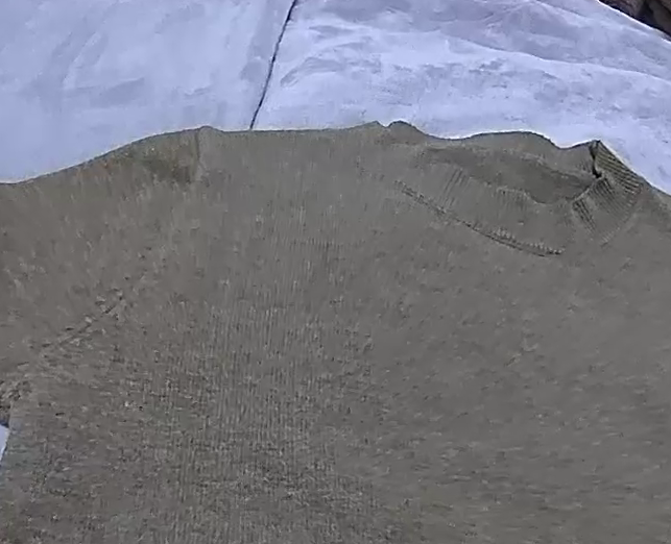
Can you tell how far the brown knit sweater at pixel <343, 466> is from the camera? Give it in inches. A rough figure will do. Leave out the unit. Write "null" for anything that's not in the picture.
9

